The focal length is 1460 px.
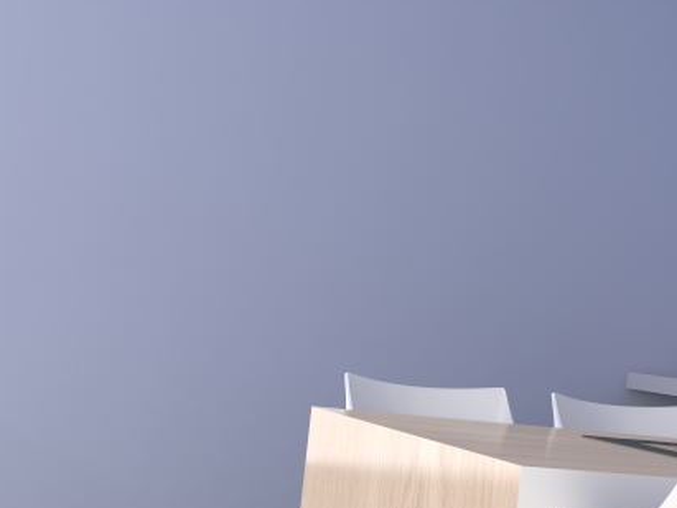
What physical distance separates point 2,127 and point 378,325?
146 centimetres

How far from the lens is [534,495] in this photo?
2342 millimetres

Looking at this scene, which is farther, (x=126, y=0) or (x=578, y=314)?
(x=578, y=314)

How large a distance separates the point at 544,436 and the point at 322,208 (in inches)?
82.8

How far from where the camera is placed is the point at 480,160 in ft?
17.4

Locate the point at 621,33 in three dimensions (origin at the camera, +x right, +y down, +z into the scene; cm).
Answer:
(106, -82, 552)

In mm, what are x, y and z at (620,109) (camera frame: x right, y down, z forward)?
(1059, -540, 5518)

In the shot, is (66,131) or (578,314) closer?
(66,131)

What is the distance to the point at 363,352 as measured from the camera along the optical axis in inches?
203

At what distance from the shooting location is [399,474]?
2777mm

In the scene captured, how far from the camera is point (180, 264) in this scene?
16.1 feet

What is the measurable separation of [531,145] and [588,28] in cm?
50

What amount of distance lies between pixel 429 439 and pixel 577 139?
9.75 ft

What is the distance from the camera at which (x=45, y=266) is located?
476 centimetres

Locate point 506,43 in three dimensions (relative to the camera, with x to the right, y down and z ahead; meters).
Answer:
(0.61, -0.76, 5.35)

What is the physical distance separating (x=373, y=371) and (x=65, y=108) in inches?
55.2

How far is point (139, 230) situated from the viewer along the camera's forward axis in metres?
4.87

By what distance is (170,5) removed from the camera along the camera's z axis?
16.1 feet

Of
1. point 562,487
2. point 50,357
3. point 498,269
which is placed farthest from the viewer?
point 498,269

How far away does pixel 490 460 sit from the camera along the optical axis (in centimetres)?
244

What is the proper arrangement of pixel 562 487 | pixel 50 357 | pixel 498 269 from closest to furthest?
pixel 562 487
pixel 50 357
pixel 498 269

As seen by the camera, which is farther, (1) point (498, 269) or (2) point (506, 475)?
(1) point (498, 269)

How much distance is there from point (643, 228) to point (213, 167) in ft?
5.58
